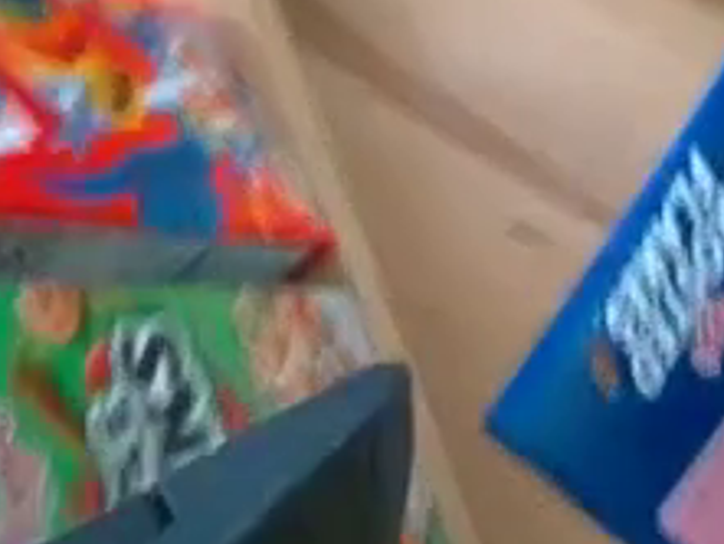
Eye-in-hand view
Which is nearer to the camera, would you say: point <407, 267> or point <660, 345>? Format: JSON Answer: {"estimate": "point <660, 345>"}
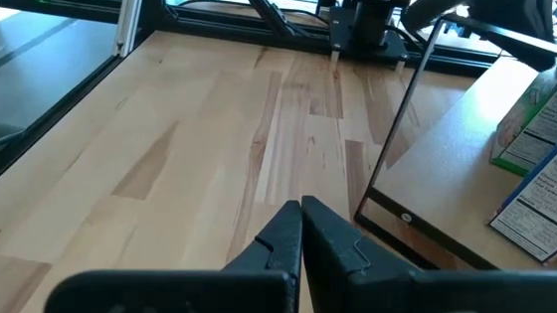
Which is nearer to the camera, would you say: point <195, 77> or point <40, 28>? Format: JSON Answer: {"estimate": "point <195, 77>"}
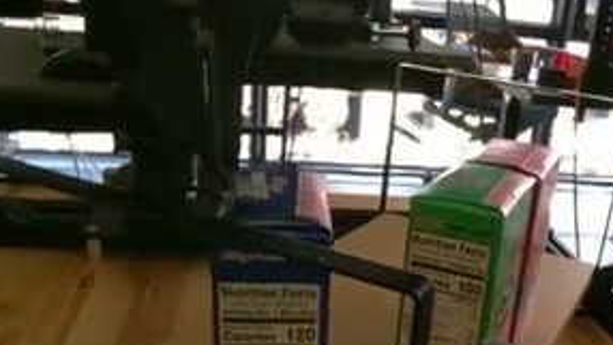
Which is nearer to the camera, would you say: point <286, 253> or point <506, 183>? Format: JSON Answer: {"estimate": "point <286, 253>"}
